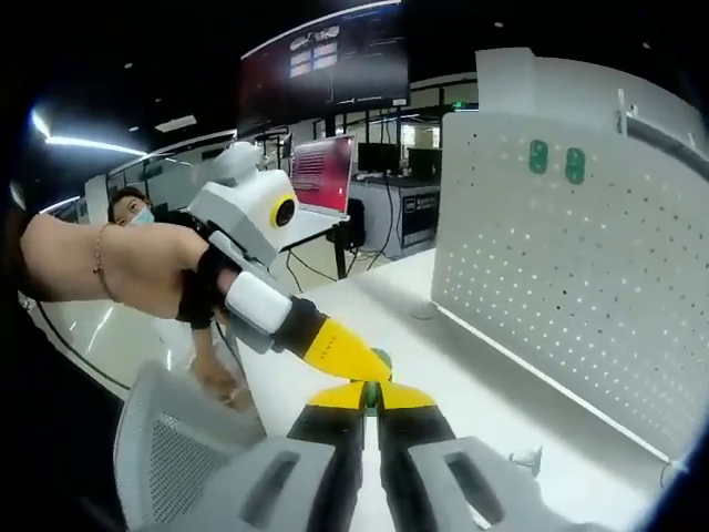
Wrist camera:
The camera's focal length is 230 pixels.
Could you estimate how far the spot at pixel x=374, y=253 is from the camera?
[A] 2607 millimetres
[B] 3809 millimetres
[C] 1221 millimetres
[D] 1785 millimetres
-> [A]
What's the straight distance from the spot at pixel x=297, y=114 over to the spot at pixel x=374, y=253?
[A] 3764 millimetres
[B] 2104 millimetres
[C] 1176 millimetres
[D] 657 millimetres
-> [B]
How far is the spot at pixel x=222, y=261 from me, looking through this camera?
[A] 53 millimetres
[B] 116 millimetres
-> [B]
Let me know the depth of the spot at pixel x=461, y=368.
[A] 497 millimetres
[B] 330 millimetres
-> [B]
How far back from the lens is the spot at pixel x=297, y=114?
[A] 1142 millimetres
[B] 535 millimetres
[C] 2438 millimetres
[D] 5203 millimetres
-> [B]
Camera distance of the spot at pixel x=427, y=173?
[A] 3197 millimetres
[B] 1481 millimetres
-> [A]
